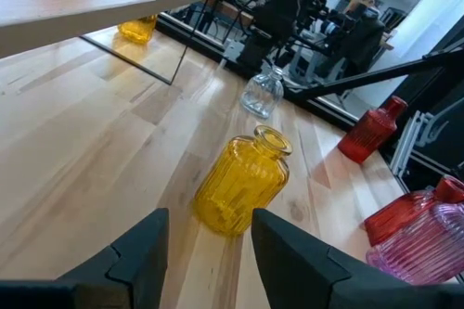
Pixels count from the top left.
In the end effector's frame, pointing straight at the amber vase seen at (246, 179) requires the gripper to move down.
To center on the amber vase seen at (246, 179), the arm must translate right.
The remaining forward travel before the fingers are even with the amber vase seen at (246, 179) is 135 mm.
